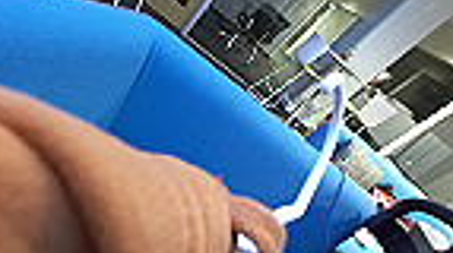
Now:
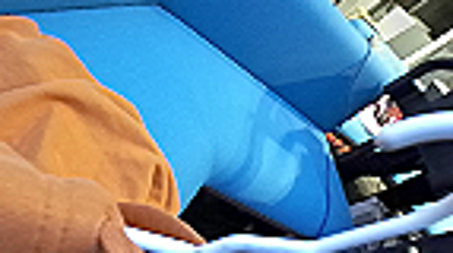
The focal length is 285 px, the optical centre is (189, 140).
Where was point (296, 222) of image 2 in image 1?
out of view
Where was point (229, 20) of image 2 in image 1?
[182, 154]
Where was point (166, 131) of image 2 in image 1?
out of view
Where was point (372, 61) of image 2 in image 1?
[347, 189]
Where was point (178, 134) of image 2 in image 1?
out of view
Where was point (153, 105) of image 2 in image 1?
out of view
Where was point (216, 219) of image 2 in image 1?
out of view
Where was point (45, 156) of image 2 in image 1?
out of view
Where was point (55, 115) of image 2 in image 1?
out of view
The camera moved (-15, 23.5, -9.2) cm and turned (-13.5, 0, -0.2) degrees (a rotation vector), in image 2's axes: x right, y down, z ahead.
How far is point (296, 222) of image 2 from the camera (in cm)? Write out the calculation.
In image 1: out of view, so can't triangulate
Estimated depth ~ 86.5 cm
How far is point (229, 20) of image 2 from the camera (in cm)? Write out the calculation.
In image 1: (182, 154)
Lens distortion: small
With the camera's turn undone = (182, 154) rotated by (13.5, 0, 0.2) degrees = (182, 86)
Shift in y = 86 - 20 = 66 px
Pixels from centre = 86 - 140 = -54 px
Depth = (focal length * move down - pixels from centre * move ahead) / shift = (285 * 23.5 - (-54) * (-9.2)) / 66 = (6697.5 - 496.8) / 66 = 6200.7 / 66 = 94.0 cm
